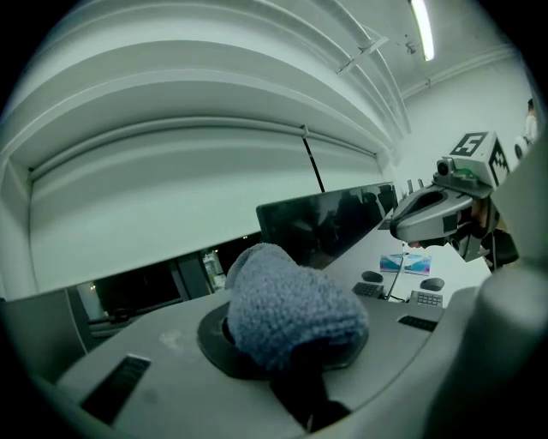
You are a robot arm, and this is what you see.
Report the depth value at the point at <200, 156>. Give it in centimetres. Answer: 47.9 cm
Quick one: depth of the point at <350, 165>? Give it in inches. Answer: 44.7 in
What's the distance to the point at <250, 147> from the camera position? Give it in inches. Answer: 23.9 in
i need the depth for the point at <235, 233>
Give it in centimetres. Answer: 50.9 cm
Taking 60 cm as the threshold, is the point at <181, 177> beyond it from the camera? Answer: No
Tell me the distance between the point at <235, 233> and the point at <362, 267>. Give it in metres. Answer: 0.723 m
